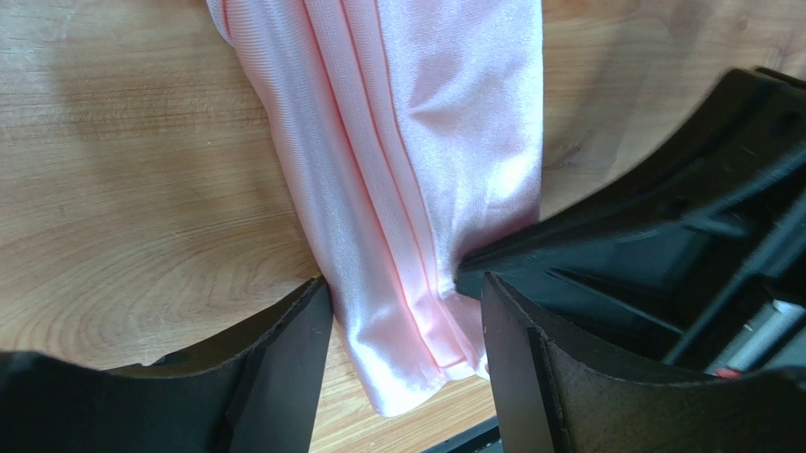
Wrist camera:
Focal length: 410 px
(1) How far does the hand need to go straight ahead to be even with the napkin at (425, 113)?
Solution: 28 millimetres from the fingertips.
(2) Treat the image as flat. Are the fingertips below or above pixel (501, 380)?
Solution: In the image, the fingertips are above pixel (501, 380).
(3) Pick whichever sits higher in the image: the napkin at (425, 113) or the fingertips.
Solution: The napkin at (425, 113) is higher in the image.
